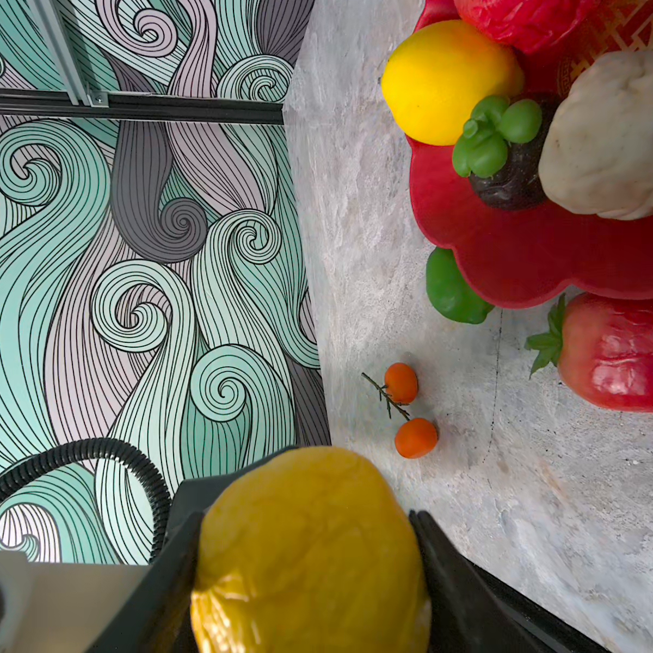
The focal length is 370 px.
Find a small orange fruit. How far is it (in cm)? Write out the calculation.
Position in the image: (418, 433)
Edges: (396, 448), (436, 428)
Span in the image = √((436 − 396)² + (448 − 428)²) = 45 px
Actual span ≈ 4.4 cm
Depth = focal length × actual span ÷ span in the image = 370 × 4.4 ÷ 45 = 36.2 cm
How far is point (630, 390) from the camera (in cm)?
16.9
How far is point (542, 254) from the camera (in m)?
0.213
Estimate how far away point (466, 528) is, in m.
0.355
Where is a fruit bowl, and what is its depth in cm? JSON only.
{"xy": [530, 252], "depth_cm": 22.2}
